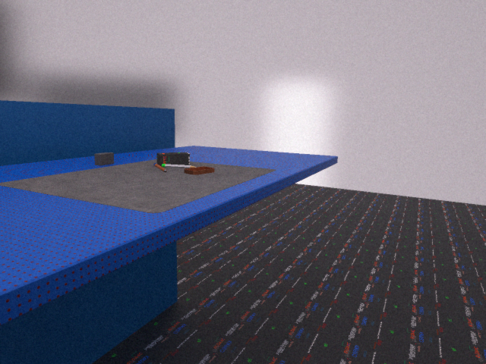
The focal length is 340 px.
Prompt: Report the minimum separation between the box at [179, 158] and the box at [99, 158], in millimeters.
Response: 131

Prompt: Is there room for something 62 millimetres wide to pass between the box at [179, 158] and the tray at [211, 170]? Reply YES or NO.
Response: YES

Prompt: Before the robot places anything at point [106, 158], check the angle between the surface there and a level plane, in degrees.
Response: 90

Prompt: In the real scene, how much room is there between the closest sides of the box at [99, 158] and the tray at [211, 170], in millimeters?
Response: 270

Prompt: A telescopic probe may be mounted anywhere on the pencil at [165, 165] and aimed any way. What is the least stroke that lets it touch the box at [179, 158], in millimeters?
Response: 12

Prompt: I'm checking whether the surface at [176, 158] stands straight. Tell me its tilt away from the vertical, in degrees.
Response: 0

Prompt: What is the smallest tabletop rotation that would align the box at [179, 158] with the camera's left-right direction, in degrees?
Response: 25

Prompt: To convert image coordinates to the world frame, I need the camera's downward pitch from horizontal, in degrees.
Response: 11

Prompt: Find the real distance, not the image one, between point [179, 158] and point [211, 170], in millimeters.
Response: 157

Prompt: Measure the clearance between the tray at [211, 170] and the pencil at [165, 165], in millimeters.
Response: 23

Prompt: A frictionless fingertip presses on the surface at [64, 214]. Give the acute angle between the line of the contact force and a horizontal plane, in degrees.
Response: 90

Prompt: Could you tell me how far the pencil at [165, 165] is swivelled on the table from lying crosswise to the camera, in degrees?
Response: 12

